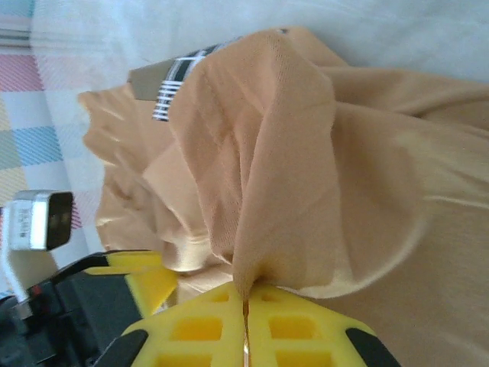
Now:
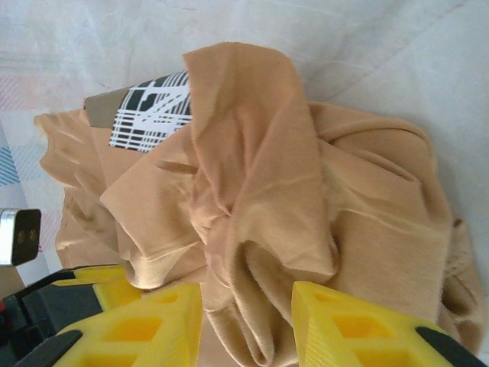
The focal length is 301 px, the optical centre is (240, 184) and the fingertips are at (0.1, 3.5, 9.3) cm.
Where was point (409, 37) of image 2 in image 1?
out of view
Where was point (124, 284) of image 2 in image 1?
[159, 273]
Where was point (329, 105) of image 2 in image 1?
[411, 73]
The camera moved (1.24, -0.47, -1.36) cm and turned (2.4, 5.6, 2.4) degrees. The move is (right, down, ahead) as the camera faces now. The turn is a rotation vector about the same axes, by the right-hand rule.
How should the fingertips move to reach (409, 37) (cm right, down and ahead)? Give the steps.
Same point in image 1: out of view, so can't triangulate
Estimated depth ~ 11.0 cm
Right of the camera = (x - centre x) * depth / focal length = (409 - 240) * 11.0 / 301 = 6.2 cm
Down from the camera = (y - centre y) * depth / focal length = (37 - 184) * 11.0 / 301 = -5.4 cm
From the fingertips = (right, down, depth) - fingertips = (6.2, -5.4, 11.0) - (0.1, 3.5, 9.3) = (6.1, -8.9, 1.7) cm
Between the fingers? no
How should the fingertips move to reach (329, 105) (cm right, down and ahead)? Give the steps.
Same point in image 1: (411, 73)
Lens distortion: small
Without the rotation = (411, 73) rotated by (-2.4, -5.6, -2.4) degrees = (368, 86)
Parallax in x = 368 - 329 = 39 px
Pixels from centre = 368 - 240 = 128 px
Depth = (focal length * move right - pixels from centre * move ahead) / parallax = (301 * 1.24 - 128 * (-1.36)) / 39 = (373.24 - (-174.08)) / 39 = 547.32 / 39 = 14.0 cm
Right of the camera = (x - centre x) * depth / focal length = (329 - 240) * 14.0 / 301 = 4.1 cm
Down from the camera = (y - centre y) * depth / focal length = (105 - 184) * 14.0 / 301 = -3.7 cm
From the fingertips = (right, down, depth) - fingertips = (4.1, -3.7, 14.0) - (0.1, 3.5, 9.3) = (4.0, -7.2, 4.7) cm
Between the fingers? no
